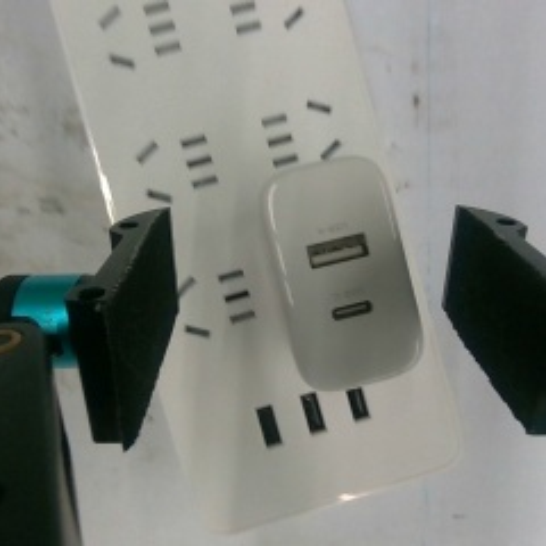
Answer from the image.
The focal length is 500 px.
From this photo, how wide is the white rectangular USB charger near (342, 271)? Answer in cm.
3.7 centimeters
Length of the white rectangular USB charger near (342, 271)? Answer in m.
0.067 meters
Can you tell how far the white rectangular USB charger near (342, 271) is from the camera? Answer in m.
0.144 meters
